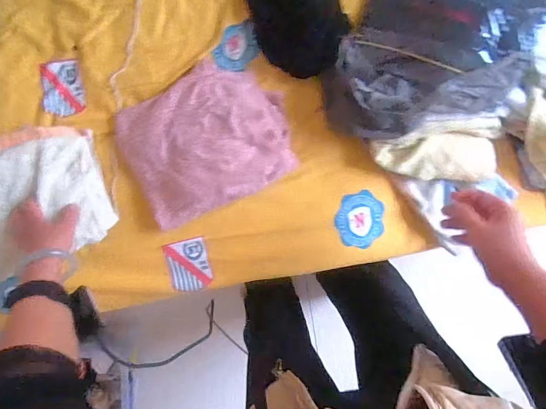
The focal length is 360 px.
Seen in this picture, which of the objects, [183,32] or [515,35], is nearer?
[515,35]

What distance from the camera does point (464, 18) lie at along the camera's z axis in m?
0.503

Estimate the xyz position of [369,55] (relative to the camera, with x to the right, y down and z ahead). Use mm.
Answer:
(138, -218, 543)

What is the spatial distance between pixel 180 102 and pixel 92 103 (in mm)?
155

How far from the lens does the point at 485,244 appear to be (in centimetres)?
41.6

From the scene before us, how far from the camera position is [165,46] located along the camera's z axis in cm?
55.8

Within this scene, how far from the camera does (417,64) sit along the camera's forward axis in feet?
1.719

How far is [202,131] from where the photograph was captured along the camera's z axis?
0.534 metres

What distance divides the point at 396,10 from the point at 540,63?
0.666 ft

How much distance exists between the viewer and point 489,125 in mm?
555

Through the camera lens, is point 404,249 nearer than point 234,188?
No

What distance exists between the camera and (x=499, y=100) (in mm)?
534

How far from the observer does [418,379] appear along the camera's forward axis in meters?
0.389

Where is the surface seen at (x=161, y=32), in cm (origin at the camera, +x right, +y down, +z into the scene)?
(-17.7, -27.1, 55.4)

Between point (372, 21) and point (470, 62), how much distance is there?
14.7 cm

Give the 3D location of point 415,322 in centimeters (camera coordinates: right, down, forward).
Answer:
(24.1, 20.3, 64.7)

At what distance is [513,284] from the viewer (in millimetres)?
391

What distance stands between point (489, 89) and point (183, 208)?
45.9 cm

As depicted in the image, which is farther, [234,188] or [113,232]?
[113,232]

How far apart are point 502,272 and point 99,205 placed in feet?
1.734

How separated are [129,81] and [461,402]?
574 millimetres
